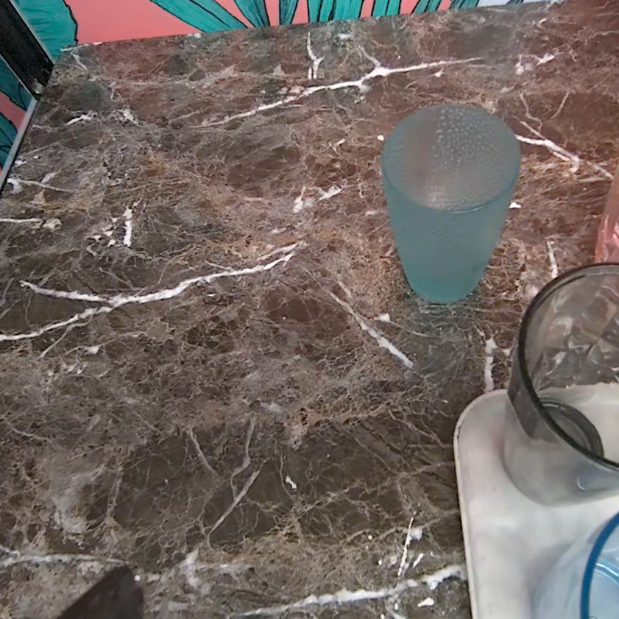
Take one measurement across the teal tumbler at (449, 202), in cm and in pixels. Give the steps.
True size ≈ 7.2 cm
Opposite edges: (384, 184), (505, 219)
Apparent size = √((505 − 384)² + (219 − 184)²) = 126 px
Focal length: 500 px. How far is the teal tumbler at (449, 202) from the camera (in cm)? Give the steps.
Depth = focal length × true size ÷ apparent size = 500 × 7.2 ÷ 126 = 28.6 cm
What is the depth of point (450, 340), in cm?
35.8
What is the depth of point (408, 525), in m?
0.30
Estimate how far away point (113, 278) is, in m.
0.41
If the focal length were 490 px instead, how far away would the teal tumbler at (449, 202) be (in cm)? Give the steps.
Depth = focal length × true size ÷ apparent size = 490 × 7.2 ÷ 126 = 28.0 cm
